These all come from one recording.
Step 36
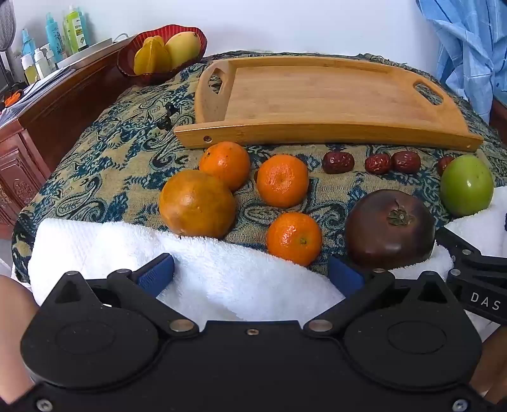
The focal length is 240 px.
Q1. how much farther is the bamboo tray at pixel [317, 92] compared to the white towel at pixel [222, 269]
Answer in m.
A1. About 0.160 m further away.

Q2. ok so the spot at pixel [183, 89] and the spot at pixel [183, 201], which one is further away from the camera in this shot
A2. The spot at pixel [183, 89] is further away.

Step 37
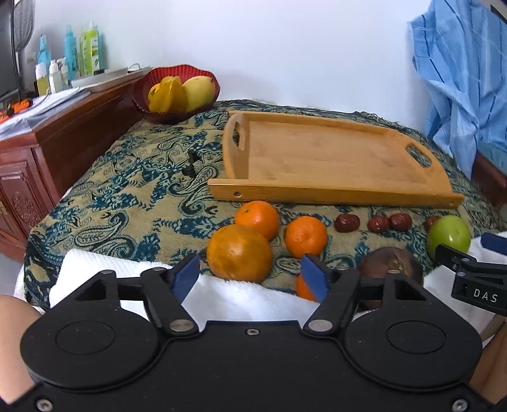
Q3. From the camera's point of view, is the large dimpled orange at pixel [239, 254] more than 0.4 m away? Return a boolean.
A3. False

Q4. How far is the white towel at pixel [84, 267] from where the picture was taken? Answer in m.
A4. Looks like 0.161 m.

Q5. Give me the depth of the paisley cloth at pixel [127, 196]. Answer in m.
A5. 0.265 m, roughly.

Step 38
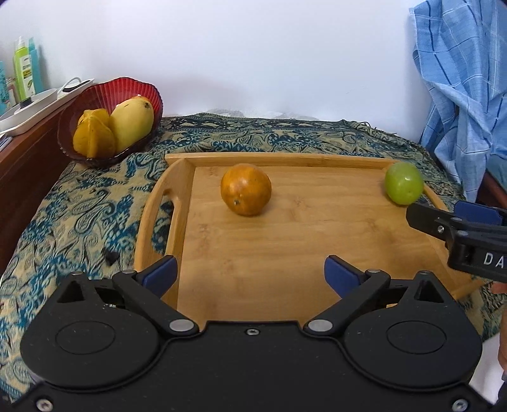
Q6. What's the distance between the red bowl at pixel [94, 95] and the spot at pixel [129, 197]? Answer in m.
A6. Straight line: 0.302 m.

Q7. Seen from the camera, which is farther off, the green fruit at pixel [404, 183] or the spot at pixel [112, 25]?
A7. I'd go with the spot at pixel [112, 25].

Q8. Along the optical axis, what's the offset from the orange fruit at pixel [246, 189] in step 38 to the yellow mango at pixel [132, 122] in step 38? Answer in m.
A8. Just about 0.097 m.

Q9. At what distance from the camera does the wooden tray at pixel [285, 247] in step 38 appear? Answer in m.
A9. That's 0.228 m.

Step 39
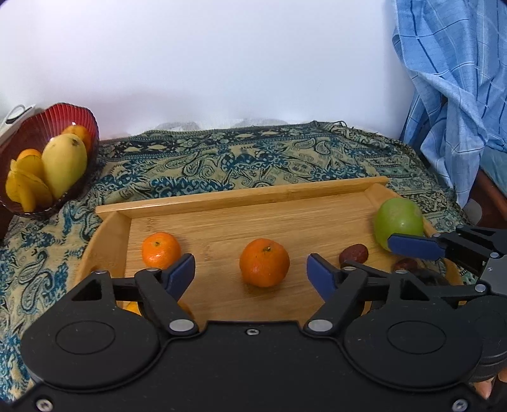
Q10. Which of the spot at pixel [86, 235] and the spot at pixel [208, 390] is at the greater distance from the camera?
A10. the spot at pixel [86, 235]

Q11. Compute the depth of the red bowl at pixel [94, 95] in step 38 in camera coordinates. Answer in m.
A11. Maybe 0.381 m.

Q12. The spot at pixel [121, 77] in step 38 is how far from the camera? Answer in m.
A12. Maybe 0.395 m.

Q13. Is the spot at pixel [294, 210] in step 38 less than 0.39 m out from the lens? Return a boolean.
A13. True

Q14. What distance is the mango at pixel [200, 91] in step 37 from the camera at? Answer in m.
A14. The depth is 0.466 m.

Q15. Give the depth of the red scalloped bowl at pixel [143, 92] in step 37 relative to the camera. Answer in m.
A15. Approximately 0.487 m.

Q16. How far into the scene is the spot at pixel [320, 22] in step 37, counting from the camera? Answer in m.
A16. Roughly 0.554 m.

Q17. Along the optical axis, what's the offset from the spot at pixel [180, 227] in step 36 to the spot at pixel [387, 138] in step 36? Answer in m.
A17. The gap is 0.064 m.

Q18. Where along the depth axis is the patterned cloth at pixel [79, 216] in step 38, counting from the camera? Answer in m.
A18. Around 0.249 m.

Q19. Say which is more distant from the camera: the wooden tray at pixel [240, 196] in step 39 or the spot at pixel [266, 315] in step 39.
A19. That would be the wooden tray at pixel [240, 196] in step 39.

